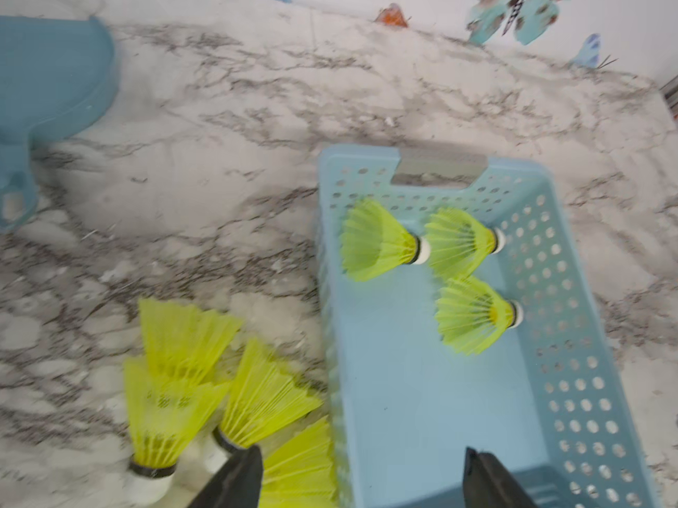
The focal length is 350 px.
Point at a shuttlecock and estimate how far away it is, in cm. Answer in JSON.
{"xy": [474, 316], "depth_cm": 30.2}
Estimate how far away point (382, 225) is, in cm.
27.7
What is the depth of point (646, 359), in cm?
38.5
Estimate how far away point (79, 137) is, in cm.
28.7
